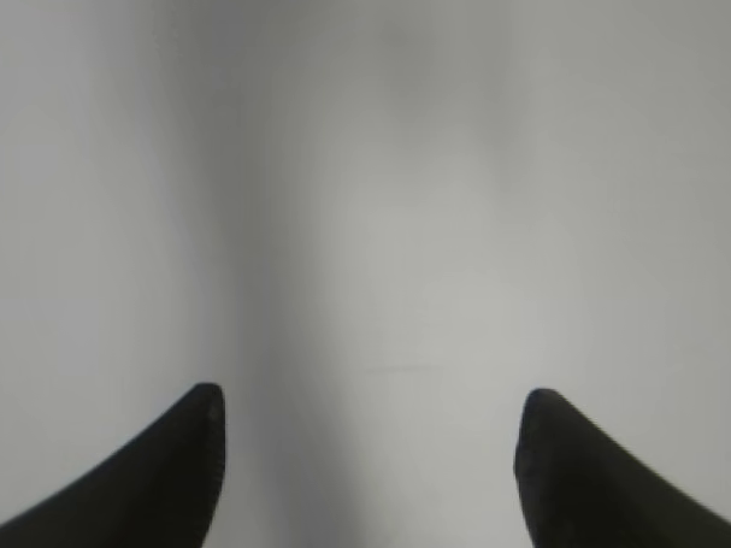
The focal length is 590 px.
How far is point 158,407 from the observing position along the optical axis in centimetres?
30.2

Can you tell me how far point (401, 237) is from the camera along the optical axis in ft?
0.892

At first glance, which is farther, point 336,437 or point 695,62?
point 336,437

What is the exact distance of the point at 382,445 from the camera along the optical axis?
11.75 inches

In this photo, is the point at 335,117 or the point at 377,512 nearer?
the point at 335,117

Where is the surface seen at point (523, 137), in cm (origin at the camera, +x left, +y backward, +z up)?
(-6.9, -25.7, 5.9)

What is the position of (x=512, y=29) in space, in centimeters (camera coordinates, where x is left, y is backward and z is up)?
(-6.1, -24.7, 10.2)

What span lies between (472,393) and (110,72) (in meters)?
0.222

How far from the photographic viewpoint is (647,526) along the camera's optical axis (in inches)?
2.94

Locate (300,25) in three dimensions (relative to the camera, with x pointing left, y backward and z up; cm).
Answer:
(2.8, -25.2, 10.6)

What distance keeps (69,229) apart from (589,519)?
0.266 metres

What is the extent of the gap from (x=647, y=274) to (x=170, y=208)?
0.721ft

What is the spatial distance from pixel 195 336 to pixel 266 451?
69 millimetres

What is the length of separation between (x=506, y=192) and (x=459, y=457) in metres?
0.133

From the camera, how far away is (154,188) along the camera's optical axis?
0.274 m

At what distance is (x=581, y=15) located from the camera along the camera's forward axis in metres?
0.244

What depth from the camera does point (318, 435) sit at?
29.9 centimetres

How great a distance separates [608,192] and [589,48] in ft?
0.200

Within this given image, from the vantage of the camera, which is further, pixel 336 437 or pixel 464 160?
pixel 336 437

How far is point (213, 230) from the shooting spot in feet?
0.910

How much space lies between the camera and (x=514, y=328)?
0.279 metres
